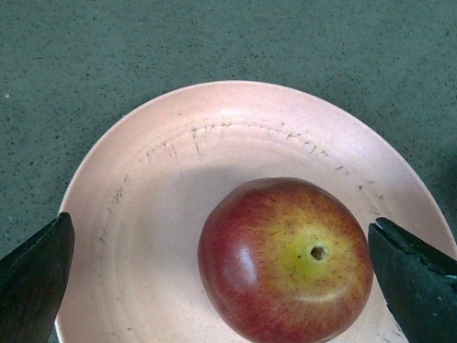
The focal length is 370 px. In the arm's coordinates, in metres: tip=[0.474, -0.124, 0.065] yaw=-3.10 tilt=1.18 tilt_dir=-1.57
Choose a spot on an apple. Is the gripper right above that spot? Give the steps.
Apple: pixel (286, 263)
Going straight down, the gripper lands at: (175, 324)
Offset right in the image ~ 0.037 m
Offset up in the image ~ 0.008 m
Image right, in the arm's axes = (cos(yaw), sin(yaw)) = (cos(-3.10), sin(-3.10)) = (-0.999, -0.042)
Image up, in the arm's axes = (-sin(yaw), cos(yaw)) = (0.042, -0.999)
Move = offset right * image right + offset up * image up = 0.037 * (-0.999, -0.042) + 0.008 * (0.042, -0.999) = (-0.037, -0.010) m
Goal = tip + move = (0.474, -0.124) + (-0.037, -0.010) = (0.437, -0.134) m
Length of the move = sqrt((-0.037)**2 + (-0.010)**2) = 0.038 m
Lined up (within 0.02 m)? 0.038 >= 0.02, so no
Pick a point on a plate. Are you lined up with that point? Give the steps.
Plate: pixel (140, 230)
Going straight down, the gripper lands at: (175, 324)
Offset right in the image ~ -0.022 m
Offset up in the image ~ 0.051 m
Image right, in the arm's axes = (cos(yaw), sin(yaw)) = (cos(-3.10), sin(-3.10)) = (-0.999, -0.042)
Image up, in the arm's axes = (-sin(yaw), cos(yaw)) = (0.042, -0.999)
Move = offset right * image right + offset up * image up = -0.022 * (-0.999, -0.042) + 0.051 * (0.042, -0.999) = (0.024, -0.050) m
Goal = tip + move = (0.474, -0.124) + (0.024, -0.050) = (0.498, -0.174) m
Length of the move = sqrt(0.024**2 + (-0.050)**2) = 0.055 m
Lined up (within 0.02 m)? 0.055 >= 0.02, so no
